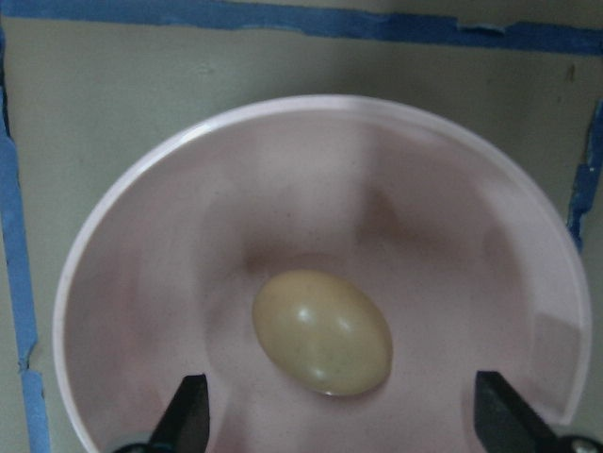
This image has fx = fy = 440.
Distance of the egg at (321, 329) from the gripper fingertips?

Approximately 2.2 cm.

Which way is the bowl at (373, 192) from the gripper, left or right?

My answer: right.

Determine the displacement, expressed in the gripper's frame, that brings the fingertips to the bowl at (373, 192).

It's 1.4 cm right, 7.0 cm up and 1.6 cm forward.

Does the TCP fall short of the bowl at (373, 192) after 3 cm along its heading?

No.

